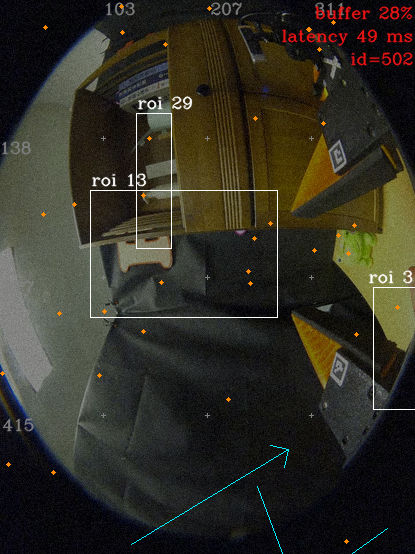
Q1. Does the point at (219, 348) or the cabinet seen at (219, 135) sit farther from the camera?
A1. The point at (219, 348)

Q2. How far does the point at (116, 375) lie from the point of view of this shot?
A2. 497mm

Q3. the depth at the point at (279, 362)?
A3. 461mm

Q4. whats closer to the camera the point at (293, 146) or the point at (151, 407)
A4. The point at (293, 146)

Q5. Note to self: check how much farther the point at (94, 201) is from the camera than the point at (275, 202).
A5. 168mm

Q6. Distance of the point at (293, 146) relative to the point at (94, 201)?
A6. 672mm

